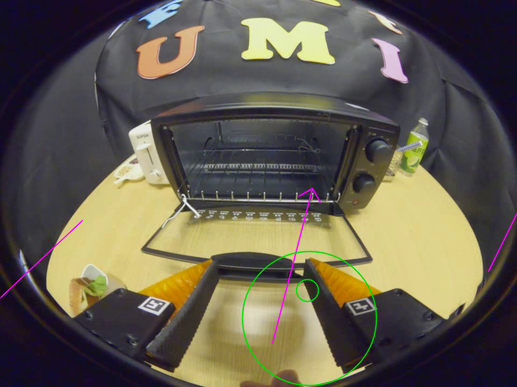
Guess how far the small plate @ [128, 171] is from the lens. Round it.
41 cm
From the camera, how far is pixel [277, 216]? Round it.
30 cm
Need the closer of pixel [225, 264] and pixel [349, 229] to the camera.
Pixel [225, 264]
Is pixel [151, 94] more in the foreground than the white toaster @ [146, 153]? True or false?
False
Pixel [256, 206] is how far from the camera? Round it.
31 cm
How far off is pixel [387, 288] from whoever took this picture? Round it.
17 cm
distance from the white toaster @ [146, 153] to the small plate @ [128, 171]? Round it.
19 cm
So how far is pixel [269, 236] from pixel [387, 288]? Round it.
21 cm
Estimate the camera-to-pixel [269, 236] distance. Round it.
26 cm
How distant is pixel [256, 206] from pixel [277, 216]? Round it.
4 cm
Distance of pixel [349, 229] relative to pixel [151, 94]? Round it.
80 cm
